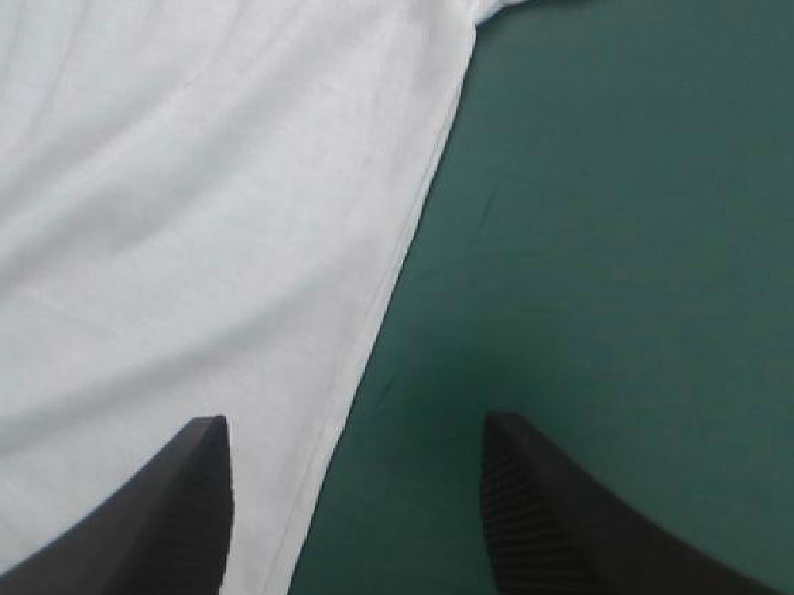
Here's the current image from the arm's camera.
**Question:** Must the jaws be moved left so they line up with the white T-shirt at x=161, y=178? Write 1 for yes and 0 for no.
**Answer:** 1

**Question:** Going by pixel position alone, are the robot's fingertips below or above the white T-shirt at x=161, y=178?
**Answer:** Below.

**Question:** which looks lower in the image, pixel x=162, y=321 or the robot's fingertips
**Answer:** The robot's fingertips.

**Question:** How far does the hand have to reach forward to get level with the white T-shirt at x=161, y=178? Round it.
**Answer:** 0.20 m.

